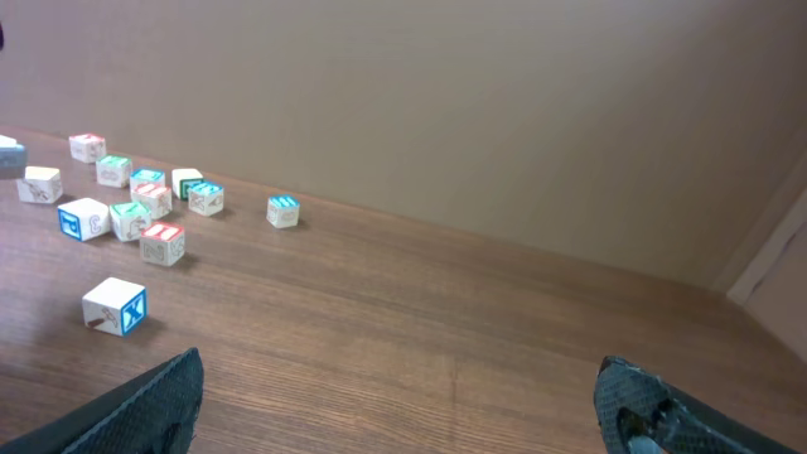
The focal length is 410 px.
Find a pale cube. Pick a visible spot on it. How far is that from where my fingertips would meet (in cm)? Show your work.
Where the fingertips would meet: pixel (398, 375), depth ≈ 9.5 cm
Pale cube: pixel (114, 303), depth ≈ 30.3 cm
Ahead = object depth - fingertip depth = 30.3 - 9.5 = 20.8 cm
Right of the fingertips ≈ -21.3 cm
Down from the fingertips ≈ 2.3 cm
Total distance = √(ahead² + right² + down²) = √(20.8² + (-21.3)² + 2.3²) = 29.9 cm
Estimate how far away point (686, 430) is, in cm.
6.6
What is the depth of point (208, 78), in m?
0.576
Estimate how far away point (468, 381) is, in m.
0.355
